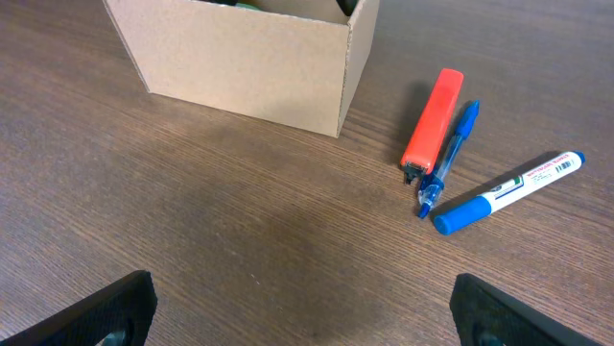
**Question:** How far does the surface at (486, 324) sit from the surface at (458, 259)?
**Answer:** Approx. 14.2 cm.

**Question:** The surface at (486, 303) and the surface at (444, 100): distance?
**Answer:** Approx. 19.9 cm.

**Question:** am i right that the surface at (444, 100) is further from camera than the surface at (21, 293)
Answer yes or no.
**Answer:** Yes.

**Question:** How long would a straight line from the surface at (21, 293) to the surface at (323, 296) be?
**Answer:** Approx. 18.9 cm.

**Question:** Work out which of the surface at (486, 324) and the surface at (458, 259) is closer to the camera.
**Answer:** The surface at (486, 324).

**Question:** Depth reading at the surface at (98, 242)?
**Answer:** Approx. 21.3 cm.

**Question:** What's the z-distance of the surface at (323, 296) from the camera?
**Answer:** Approx. 19.3 cm.

**Question:** depth from camera for the surface at (486, 303)
**Answer:** Approx. 7.7 cm.

